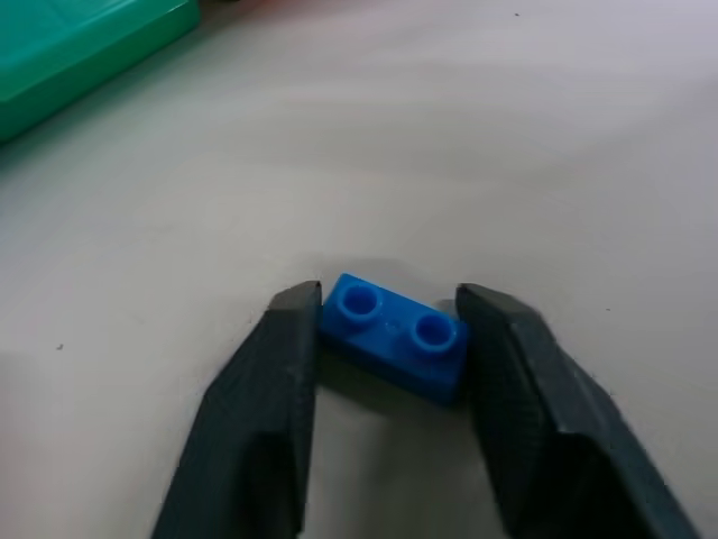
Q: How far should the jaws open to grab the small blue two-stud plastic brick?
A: 1.9 centimetres
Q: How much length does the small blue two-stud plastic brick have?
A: 3.4 centimetres
